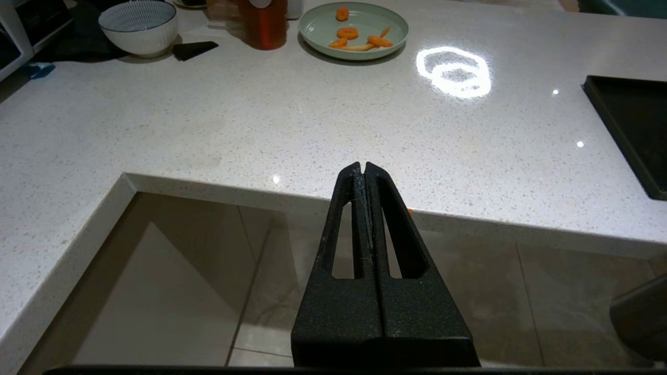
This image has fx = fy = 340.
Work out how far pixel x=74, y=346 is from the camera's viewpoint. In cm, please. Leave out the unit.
39.1

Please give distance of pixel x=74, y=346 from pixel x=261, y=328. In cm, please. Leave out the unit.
78.4

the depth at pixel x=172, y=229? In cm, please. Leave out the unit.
57.2

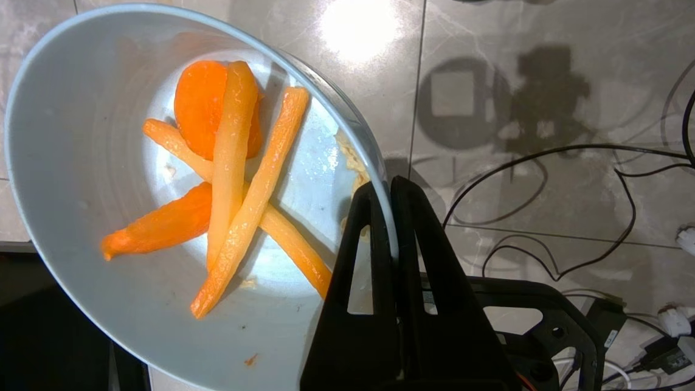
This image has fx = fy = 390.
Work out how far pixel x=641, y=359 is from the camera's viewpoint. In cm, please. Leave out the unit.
73.3

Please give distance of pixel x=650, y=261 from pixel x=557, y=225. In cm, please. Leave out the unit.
17.5

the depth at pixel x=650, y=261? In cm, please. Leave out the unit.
66.6

